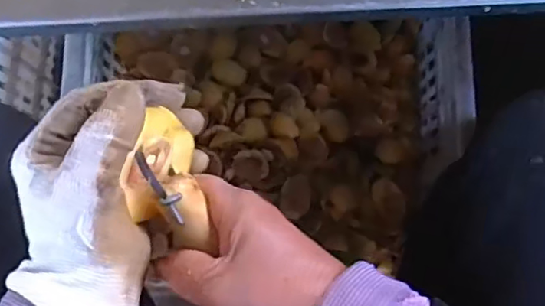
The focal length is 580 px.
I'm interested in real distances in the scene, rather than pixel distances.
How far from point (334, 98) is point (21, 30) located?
0.33 metres

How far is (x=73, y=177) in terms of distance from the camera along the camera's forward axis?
0.27m

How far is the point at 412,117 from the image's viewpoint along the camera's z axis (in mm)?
616

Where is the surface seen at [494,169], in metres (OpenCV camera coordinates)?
(0.119, 0.009, 0.310)

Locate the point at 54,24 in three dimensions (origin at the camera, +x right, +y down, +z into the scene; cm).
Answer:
(-12.4, -7.4, 33.2)

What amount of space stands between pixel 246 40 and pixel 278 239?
1.240 ft

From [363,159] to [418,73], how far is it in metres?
0.11

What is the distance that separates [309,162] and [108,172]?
0.32 metres

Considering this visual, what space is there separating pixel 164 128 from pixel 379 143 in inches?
13.43

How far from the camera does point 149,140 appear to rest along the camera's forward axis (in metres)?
0.31

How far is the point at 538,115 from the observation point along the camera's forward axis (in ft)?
0.99

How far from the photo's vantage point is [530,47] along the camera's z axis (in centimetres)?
72.2

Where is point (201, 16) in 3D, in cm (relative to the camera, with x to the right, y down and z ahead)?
(-4.0, -7.8, 32.8)

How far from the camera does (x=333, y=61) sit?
58.8 centimetres

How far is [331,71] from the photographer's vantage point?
58.6 centimetres

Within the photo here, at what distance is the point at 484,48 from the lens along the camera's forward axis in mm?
760

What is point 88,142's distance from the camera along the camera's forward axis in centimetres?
27.2

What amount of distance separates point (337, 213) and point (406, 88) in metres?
0.16
